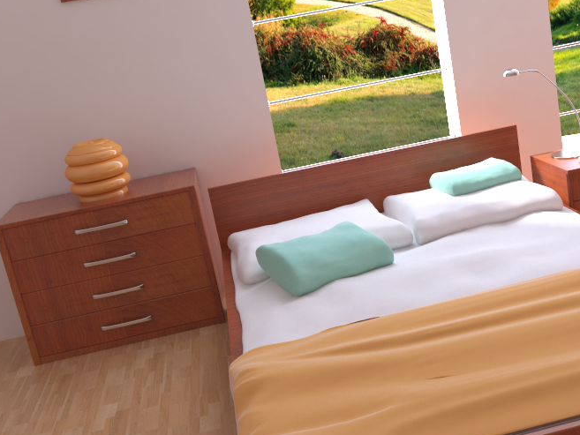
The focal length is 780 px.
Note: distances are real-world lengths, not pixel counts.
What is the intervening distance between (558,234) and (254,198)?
133cm

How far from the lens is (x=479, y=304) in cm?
223

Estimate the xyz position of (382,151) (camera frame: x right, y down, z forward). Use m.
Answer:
(0.46, -0.33, 3.82)

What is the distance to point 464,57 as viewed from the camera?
367 cm

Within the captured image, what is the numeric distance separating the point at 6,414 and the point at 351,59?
11.9 feet

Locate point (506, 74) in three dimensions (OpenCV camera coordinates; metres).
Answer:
(0.91, -0.60, 3.22)

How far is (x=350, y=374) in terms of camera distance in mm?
2009

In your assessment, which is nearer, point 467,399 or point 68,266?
point 467,399

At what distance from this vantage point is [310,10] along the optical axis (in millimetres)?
5581

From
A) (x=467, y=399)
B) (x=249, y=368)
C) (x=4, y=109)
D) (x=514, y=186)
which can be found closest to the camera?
(x=467, y=399)

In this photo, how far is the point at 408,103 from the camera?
5.80m

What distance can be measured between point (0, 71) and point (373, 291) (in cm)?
198

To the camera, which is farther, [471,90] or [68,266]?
[471,90]

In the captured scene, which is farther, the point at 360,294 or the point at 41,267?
the point at 41,267

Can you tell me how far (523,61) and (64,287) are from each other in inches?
92.1

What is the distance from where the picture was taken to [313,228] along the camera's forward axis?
316cm

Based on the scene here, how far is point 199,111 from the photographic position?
3.60 metres

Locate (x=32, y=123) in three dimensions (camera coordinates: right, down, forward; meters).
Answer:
(-1.13, -0.42, 3.53)

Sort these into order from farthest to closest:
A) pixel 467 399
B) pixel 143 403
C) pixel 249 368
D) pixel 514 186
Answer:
pixel 514 186, pixel 143 403, pixel 249 368, pixel 467 399

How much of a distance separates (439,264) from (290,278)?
514 mm

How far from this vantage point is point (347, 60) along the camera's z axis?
18.7ft

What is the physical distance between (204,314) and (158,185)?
1.93 ft

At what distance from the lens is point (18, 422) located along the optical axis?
2896 millimetres
